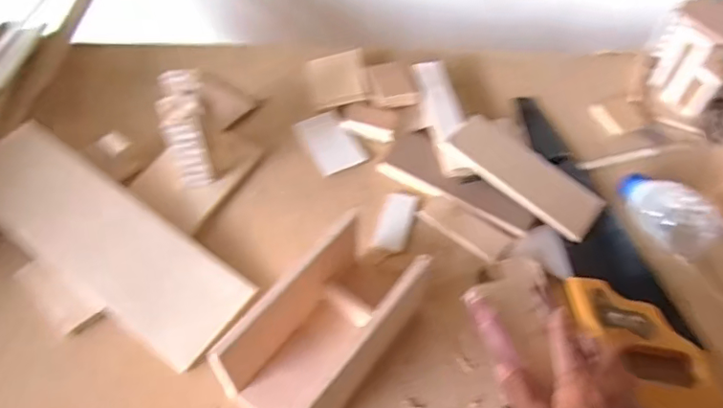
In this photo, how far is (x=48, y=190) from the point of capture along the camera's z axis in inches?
21.92

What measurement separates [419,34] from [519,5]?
188mm

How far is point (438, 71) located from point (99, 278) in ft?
1.487

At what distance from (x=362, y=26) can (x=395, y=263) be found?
2.144ft

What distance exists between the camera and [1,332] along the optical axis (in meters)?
0.499

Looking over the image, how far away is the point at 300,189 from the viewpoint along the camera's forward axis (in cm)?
61.3

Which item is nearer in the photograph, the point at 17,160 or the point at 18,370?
the point at 18,370

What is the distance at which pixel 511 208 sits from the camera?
0.585 m

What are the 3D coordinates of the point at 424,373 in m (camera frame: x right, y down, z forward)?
(0.057, 0.154, 0.496)

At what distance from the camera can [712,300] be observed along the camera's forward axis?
0.530 m

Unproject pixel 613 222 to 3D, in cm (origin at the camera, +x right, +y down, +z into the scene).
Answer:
(27.2, 2.0, 58.6)

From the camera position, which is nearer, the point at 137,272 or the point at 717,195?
the point at 137,272

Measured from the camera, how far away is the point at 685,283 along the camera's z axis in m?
0.541

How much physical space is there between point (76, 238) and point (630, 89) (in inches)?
26.12

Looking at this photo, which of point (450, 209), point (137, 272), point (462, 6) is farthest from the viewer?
point (462, 6)

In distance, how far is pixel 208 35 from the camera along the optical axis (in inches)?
37.99

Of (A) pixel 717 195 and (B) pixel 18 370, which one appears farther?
(A) pixel 717 195

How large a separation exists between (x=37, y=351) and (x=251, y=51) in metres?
0.497

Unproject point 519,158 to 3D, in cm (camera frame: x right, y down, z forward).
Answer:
(17.6, -5.1, 60.4)

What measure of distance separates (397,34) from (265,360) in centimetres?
74.5

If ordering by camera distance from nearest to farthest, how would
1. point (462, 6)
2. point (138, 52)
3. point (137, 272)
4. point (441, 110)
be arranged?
point (137, 272), point (441, 110), point (138, 52), point (462, 6)

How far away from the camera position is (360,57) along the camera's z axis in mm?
702

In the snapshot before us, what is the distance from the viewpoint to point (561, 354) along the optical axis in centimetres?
39.1
